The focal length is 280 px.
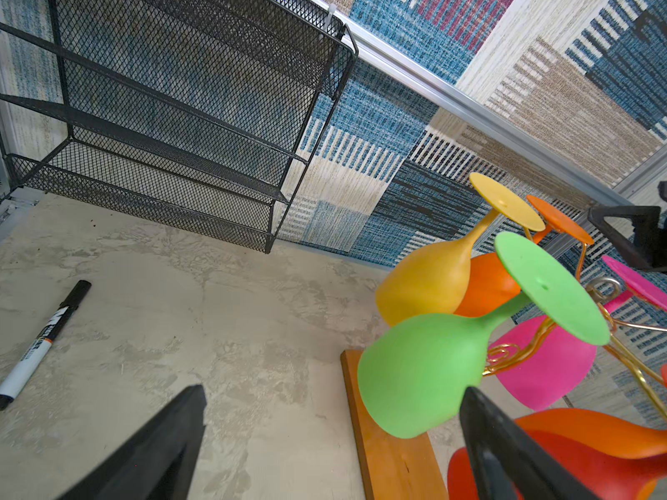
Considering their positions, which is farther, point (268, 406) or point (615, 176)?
point (615, 176)

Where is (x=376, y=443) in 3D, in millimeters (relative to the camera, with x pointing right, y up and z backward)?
(59, -250, -395)

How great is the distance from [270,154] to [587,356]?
1.676 ft

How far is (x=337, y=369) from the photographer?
0.467 meters

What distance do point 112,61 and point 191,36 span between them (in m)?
0.118

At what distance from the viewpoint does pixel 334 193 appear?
1.958ft

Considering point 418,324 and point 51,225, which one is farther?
point 51,225

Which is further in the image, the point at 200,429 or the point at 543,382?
the point at 543,382

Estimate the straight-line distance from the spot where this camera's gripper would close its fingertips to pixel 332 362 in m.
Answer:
0.396

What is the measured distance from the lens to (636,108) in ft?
1.834

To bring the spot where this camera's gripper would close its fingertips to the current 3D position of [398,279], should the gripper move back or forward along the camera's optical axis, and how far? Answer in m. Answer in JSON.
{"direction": "forward", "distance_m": 0.218}

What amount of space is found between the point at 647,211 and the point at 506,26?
0.314 meters

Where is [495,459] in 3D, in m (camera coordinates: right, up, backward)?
(0.048, -0.058, -0.085)

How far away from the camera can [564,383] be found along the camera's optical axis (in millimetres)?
317

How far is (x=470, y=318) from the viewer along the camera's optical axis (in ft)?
0.715

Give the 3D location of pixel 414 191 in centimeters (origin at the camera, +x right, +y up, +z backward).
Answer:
(18.0, 12.3, -62.7)

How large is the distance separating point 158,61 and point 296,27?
0.213 meters

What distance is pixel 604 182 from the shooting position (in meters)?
0.689

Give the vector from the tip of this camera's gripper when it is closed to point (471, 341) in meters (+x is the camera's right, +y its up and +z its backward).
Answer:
(0.101, -0.013, -0.109)

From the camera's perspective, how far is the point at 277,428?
1.217 ft

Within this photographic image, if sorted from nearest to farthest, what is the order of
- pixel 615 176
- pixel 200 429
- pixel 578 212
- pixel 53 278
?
pixel 200 429 < pixel 53 278 < pixel 615 176 < pixel 578 212

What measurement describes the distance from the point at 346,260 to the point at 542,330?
0.440 meters

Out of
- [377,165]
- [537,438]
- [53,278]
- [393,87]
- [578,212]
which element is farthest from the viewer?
[578,212]

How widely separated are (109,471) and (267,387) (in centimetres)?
37.0

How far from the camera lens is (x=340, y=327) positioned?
52.7 cm

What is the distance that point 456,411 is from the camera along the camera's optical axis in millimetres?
211

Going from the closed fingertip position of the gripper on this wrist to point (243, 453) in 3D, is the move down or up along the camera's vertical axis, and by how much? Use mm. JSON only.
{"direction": "down", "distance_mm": 177}
